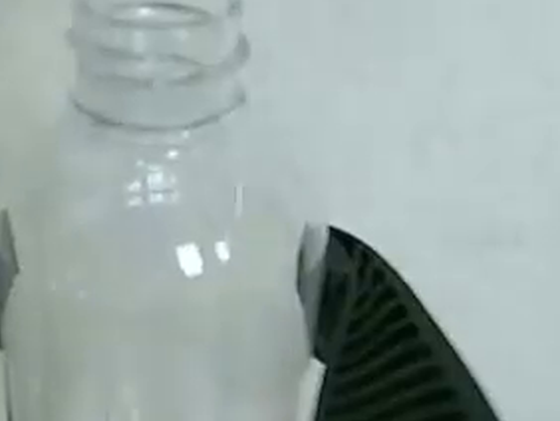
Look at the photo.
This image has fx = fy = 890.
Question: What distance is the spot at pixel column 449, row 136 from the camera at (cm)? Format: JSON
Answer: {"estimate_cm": 22}

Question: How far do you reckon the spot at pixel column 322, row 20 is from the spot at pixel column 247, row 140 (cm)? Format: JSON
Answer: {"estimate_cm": 3}

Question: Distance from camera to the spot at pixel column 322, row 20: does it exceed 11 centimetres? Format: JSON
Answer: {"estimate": true}

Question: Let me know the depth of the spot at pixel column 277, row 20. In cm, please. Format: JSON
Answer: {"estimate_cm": 20}

